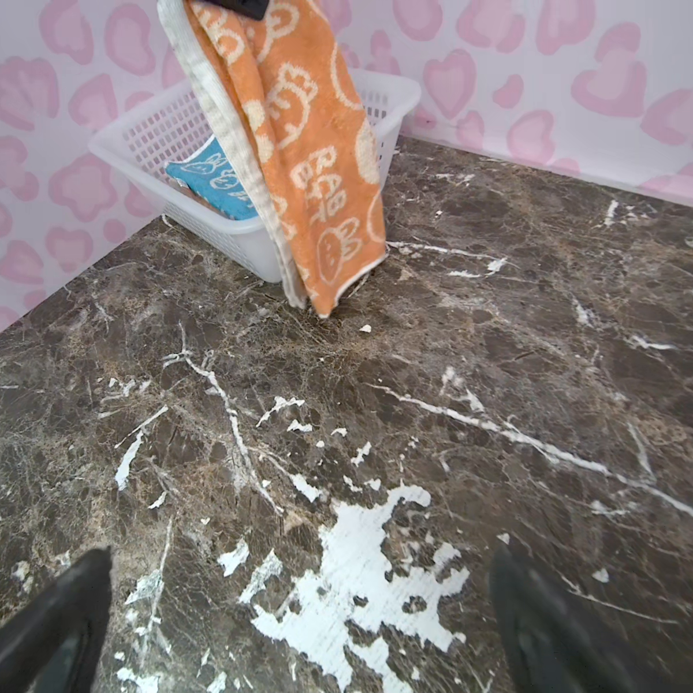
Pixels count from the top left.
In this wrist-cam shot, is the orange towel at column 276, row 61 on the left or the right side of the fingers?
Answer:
From what I can see, left.
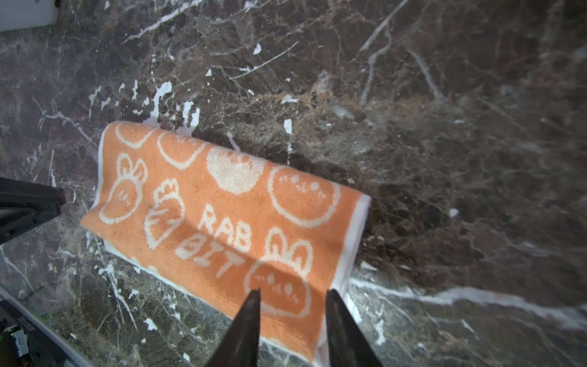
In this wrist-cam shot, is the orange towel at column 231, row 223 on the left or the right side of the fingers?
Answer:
From what I can see, left.
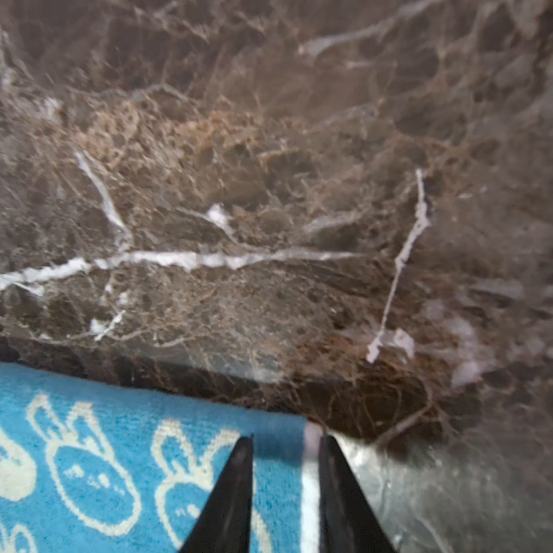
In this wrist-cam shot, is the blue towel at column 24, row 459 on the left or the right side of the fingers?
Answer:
From what I can see, left.
